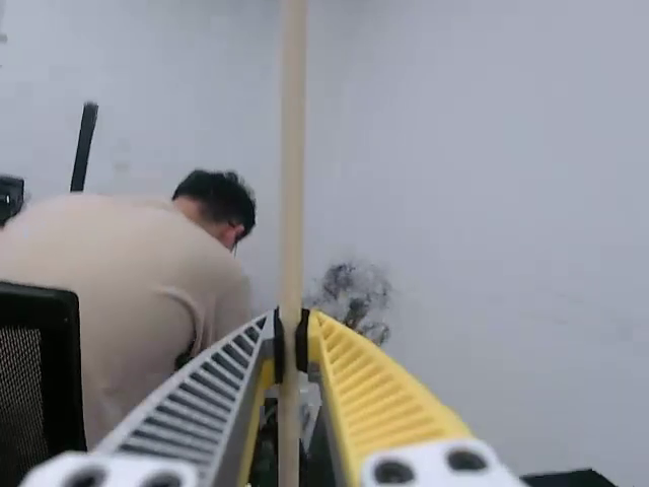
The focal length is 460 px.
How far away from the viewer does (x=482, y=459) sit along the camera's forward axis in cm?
7.6

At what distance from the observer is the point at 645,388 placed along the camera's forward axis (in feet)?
2.04

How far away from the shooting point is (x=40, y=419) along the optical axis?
0.42 m

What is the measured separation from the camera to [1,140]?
1.60 metres

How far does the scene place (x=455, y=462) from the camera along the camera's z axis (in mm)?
77

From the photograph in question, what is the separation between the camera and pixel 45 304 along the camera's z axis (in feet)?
1.26

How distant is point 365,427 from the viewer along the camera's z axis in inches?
3.45

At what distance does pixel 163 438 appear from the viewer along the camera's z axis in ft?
0.27

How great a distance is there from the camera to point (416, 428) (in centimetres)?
8.6
